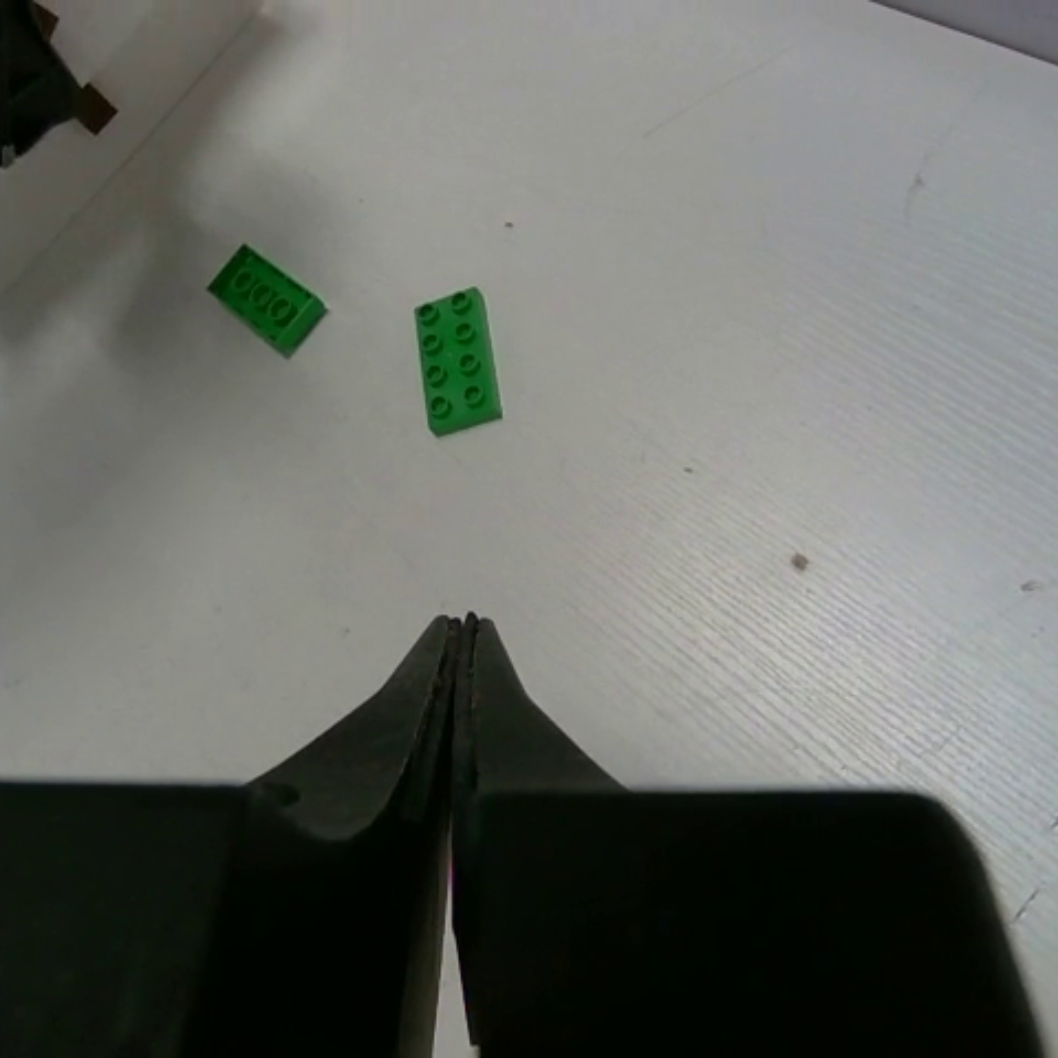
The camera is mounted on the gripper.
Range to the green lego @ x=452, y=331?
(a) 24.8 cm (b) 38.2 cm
b
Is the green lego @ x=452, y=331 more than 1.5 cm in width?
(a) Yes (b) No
a
